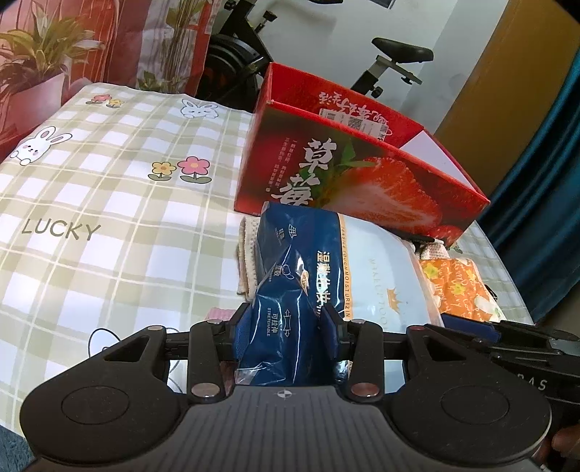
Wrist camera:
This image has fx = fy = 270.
Along the camera's viewing axis, the spot at pixel (476, 173) is 736 millimeters out.
The range from the camera to the spot at pixel (75, 129) is 291 millimeters.
The distance from the camera to the spot at pixel (401, 289) is 200 millimeters.
The depth of the spot at pixel (91, 224) is 214 millimeters.
A straight line from the spot at pixel (401, 289) to the spot at pixel (75, 129) would be 471 millimeters long.
The distance from the camera to the spot at pixel (421, 402) comes out to 51 millimeters.
The spot at pixel (112, 242) appears at a camera distance of 213 millimeters.
